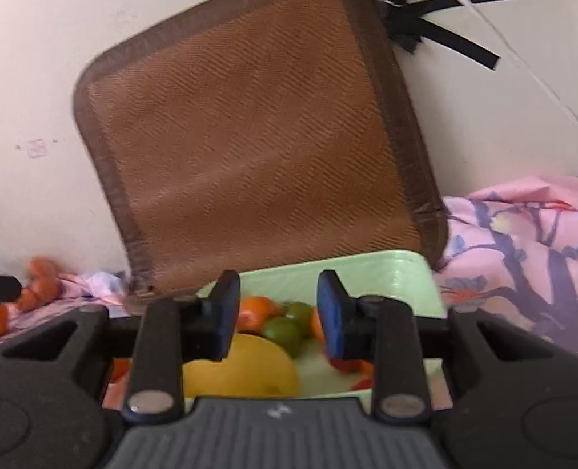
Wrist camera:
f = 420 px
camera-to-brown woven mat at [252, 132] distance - 45.5 cm
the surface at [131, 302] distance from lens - 48.4 cm
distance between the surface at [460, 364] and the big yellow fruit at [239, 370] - 15.4 cm
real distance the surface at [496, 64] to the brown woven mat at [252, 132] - 28.6 cm
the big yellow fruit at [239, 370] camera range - 21.4 cm
